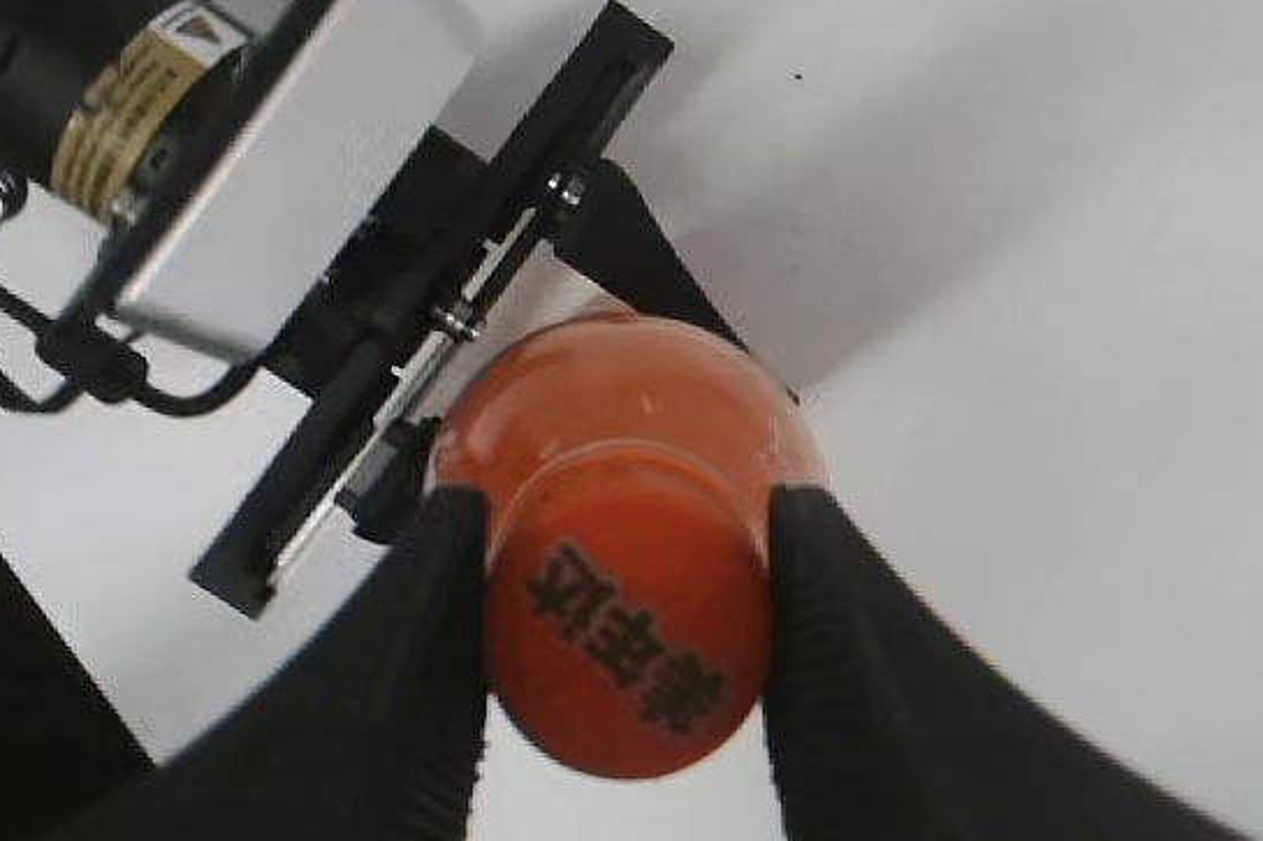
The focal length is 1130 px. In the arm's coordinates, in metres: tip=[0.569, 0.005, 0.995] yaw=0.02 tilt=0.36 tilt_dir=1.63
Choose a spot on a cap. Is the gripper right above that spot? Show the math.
Cap: pixel (631, 638)
Spot straight below the gripper: (632, 575)
Offset right in the image ≈ 0.000 m
Offset up in the image ≈ -0.002 m
Image right, in the arm's axes = (cos(yaw), sin(yaw)) = (cos(0.02), sin(0.02)) = (1.000, 0.020)
Image up, in the arm's axes = (-sin(yaw), cos(yaw)) = (-0.020, 1.000)
Move = offset right × image right + offset up × image up = 0.000 × (1.000, 0.020) + (-0.002) × (-0.020, 1.000) = (0.000, -0.002) m
New position = tip + move = (0.569, 0.005) + (0.000, -0.002) = (0.569, 0.003) m
Length of the move = √(0.000² + (-0.002)²) = 0.002 m
Lined up (within 0.02 m)? 0.002 < 0.02, so yes
